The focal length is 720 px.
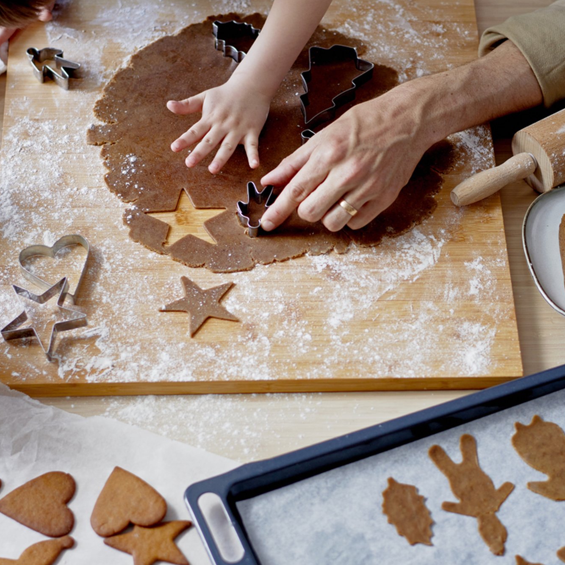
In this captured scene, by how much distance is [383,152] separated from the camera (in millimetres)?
1001

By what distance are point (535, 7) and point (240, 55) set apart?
20.4 inches

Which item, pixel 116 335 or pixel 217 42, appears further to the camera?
pixel 217 42

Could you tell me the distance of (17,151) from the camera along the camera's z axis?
1053 millimetres

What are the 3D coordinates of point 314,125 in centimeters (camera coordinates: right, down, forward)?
(5, -24, 110)

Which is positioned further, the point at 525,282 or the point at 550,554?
the point at 525,282

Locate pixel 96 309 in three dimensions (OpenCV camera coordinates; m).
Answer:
(-0.24, 0.04, 0.92)

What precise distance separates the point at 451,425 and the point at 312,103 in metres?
0.54

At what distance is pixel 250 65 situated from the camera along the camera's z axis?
3.54 feet

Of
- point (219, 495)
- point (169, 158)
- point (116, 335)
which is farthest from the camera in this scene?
point (169, 158)

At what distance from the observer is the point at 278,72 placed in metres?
1.09

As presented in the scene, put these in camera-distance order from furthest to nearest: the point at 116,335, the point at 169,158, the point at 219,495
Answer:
the point at 169,158
the point at 116,335
the point at 219,495

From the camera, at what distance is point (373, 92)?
113 cm

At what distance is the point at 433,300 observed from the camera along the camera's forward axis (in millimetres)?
943

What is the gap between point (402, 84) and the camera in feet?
3.50

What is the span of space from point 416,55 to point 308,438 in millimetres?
666

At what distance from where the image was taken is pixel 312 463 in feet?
2.57

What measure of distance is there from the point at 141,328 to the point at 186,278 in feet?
0.30

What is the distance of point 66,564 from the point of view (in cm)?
76

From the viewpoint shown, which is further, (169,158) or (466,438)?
(169,158)

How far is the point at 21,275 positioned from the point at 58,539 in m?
0.35

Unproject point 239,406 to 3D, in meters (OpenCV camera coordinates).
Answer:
(-0.05, 0.15, 0.87)

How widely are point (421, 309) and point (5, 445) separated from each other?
54 cm
